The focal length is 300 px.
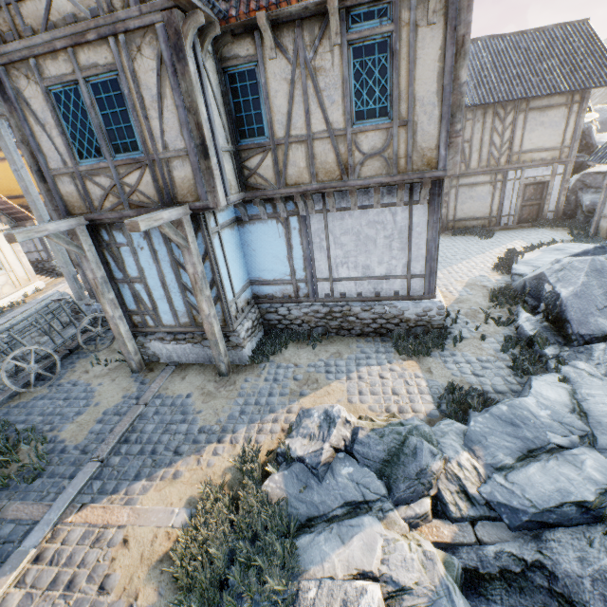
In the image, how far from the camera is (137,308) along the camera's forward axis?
7.84 metres

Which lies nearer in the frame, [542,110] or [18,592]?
[18,592]

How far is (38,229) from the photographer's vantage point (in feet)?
19.0

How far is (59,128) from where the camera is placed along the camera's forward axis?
233 inches

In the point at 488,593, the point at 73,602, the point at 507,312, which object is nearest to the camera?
the point at 488,593

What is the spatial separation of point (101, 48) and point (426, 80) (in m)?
5.66

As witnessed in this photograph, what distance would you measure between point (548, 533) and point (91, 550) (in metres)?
6.21

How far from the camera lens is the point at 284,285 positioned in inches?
335

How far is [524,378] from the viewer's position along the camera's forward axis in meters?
6.31

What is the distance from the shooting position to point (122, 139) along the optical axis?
5809mm

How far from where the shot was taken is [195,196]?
237 inches

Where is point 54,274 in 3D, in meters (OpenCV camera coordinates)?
(-14.98, -1.74, 18.27)

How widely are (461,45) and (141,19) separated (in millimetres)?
5299

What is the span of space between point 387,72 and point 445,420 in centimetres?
630

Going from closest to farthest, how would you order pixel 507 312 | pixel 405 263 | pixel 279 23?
pixel 279 23 < pixel 405 263 < pixel 507 312

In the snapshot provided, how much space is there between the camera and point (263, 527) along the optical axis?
399 cm

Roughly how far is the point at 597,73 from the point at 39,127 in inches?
796

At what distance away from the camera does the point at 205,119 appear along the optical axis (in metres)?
5.50

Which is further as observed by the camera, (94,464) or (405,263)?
(405,263)

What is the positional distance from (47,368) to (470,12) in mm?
12812

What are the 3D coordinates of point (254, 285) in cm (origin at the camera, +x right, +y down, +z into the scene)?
(-140, -53, 868)

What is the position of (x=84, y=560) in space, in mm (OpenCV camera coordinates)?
(-3070, 3602, 4262)

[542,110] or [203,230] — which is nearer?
[203,230]
